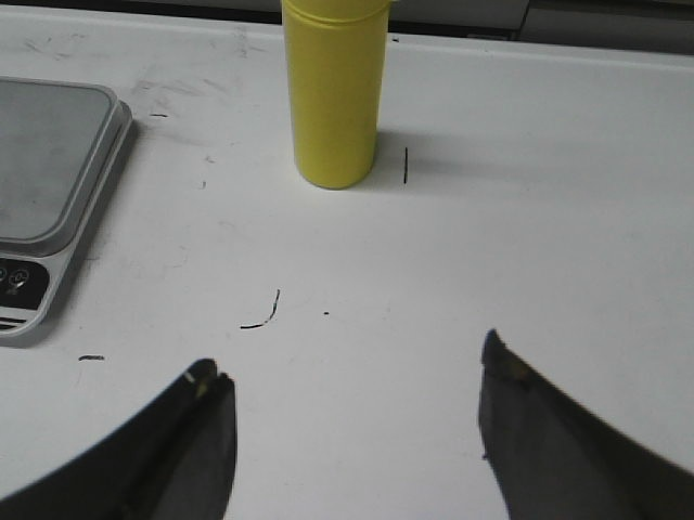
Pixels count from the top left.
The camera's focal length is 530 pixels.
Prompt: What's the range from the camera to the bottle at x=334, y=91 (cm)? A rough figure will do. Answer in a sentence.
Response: From the lens, the bottle at x=334, y=91 is about 32 centimeters away.

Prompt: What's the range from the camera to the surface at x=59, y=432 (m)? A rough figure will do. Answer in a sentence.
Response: The camera sees the surface at x=59, y=432 at a depth of 0.31 meters.

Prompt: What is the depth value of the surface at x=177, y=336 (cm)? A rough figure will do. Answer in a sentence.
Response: From the lens, the surface at x=177, y=336 is about 34 centimeters away.

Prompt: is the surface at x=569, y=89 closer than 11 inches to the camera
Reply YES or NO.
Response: NO

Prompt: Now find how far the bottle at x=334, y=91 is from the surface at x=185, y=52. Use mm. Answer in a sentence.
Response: The real-world distance between the surface at x=185, y=52 and the bottle at x=334, y=91 is approximately 238 millimeters.

